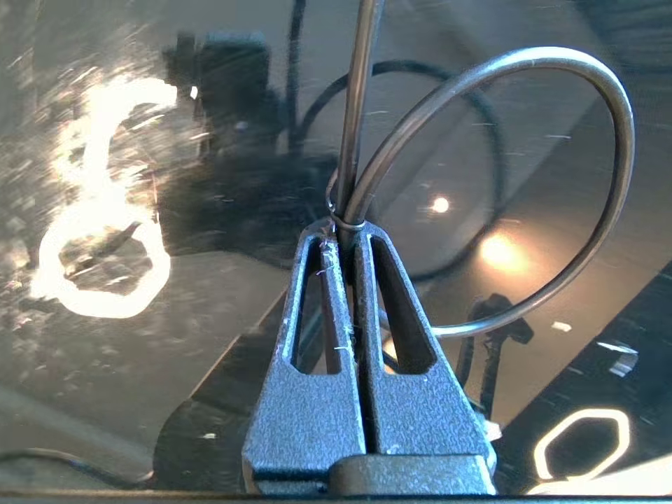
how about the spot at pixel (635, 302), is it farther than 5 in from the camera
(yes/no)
yes
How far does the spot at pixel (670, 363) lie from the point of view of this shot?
I'd say 23.6 cm.
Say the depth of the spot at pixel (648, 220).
Approximately 20.9 cm.
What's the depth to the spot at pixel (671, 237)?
Roughly 21.3 cm.
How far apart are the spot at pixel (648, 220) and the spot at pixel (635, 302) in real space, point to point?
The distance is about 3.9 cm.
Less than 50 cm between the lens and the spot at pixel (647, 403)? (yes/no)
yes
